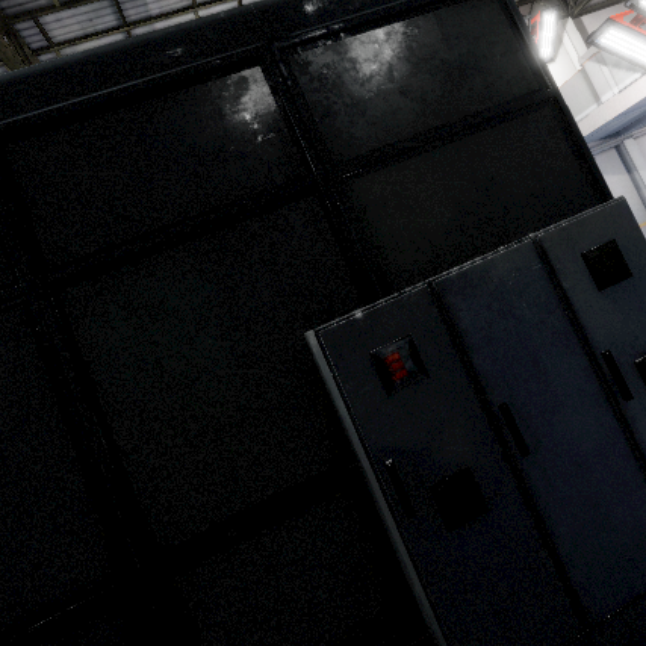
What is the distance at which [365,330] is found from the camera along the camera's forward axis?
2.61 metres

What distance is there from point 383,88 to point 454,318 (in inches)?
74.5

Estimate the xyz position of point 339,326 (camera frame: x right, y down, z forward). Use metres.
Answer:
(0.09, 0.00, 2.60)

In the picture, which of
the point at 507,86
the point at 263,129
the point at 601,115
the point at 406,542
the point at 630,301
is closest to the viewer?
the point at 406,542

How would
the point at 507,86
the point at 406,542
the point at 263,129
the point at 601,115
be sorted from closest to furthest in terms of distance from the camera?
1. the point at 406,542
2. the point at 263,129
3. the point at 507,86
4. the point at 601,115

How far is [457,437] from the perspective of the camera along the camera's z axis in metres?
2.65

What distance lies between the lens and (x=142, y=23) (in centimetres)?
912

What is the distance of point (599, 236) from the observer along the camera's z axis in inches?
111

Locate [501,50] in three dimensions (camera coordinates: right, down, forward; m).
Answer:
(1.41, -2.15, 3.57)

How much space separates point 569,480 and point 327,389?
4.72 ft

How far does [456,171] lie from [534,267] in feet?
3.57

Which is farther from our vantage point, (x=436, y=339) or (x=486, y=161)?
(x=486, y=161)

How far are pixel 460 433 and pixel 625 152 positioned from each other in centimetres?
1577

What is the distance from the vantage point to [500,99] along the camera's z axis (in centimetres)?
355

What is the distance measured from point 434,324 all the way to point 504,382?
0.50 meters

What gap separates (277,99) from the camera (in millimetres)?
3319

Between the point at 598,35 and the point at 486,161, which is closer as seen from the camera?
the point at 486,161

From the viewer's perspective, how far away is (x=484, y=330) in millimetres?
2702

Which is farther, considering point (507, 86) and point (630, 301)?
point (507, 86)

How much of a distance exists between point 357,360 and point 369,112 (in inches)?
75.8

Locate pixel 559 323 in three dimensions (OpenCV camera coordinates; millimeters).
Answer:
(1351, -12, 2762)

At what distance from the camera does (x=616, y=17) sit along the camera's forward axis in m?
8.07

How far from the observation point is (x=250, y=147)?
3.28 meters
